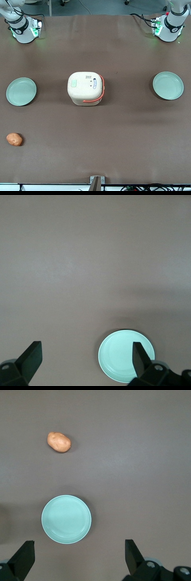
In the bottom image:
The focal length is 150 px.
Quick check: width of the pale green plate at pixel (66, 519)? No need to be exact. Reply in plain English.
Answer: In reality, the pale green plate at pixel (66, 519) is 0.20 m wide.
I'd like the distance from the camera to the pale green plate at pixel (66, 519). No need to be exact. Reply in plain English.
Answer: Judging by eye, the pale green plate at pixel (66, 519) is 0.63 m from the camera.
